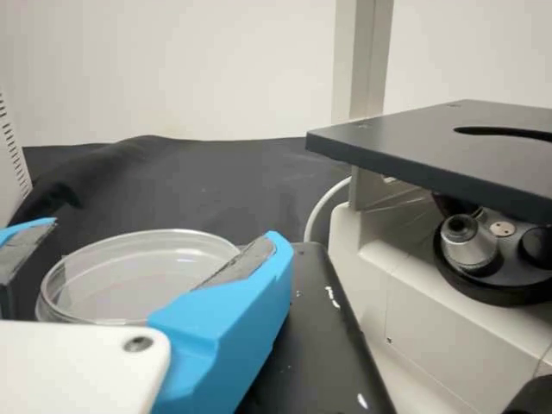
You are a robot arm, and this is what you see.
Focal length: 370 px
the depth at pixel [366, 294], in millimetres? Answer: 268 mm
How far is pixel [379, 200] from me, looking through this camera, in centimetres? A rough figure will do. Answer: 28 cm
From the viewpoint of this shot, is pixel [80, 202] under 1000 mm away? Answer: Yes
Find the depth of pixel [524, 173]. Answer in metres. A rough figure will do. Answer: 0.15 m
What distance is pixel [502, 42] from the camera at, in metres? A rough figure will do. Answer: 0.80 m
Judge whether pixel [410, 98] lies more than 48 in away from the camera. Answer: No
